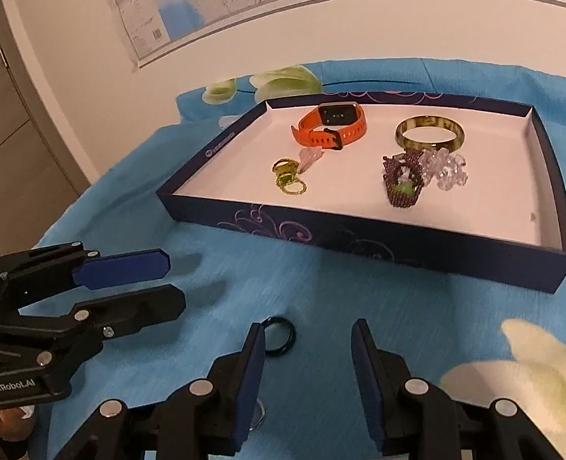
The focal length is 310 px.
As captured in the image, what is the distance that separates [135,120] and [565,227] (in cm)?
88.3

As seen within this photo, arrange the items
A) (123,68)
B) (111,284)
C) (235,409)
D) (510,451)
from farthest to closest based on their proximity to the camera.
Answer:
(123,68) > (111,284) > (235,409) > (510,451)

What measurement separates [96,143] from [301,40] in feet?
3.16

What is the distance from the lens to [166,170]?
358 millimetres

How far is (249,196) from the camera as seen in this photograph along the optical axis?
25.1 cm

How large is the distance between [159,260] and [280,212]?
78mm

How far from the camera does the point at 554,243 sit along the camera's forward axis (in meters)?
0.12

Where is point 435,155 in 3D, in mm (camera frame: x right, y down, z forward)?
(107, -55, 193)

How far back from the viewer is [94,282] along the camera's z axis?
0.506 ft

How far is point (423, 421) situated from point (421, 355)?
2.64 inches

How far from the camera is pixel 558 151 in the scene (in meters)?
0.18

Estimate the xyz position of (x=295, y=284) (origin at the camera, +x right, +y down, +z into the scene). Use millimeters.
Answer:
(7, 31, 171)

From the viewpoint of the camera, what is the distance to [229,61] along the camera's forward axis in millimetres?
456

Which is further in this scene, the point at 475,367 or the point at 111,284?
the point at 111,284

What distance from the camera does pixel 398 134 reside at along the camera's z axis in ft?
0.78

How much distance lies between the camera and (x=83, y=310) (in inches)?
4.19

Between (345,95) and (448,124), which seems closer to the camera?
(448,124)

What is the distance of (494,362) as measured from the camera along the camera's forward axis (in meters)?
0.10

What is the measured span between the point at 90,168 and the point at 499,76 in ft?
4.69

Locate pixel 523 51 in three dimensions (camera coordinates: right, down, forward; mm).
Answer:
(259, -210, 215)

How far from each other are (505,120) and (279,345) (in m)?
0.27

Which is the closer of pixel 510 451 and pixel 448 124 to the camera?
pixel 510 451

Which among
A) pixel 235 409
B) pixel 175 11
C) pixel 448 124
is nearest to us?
pixel 235 409
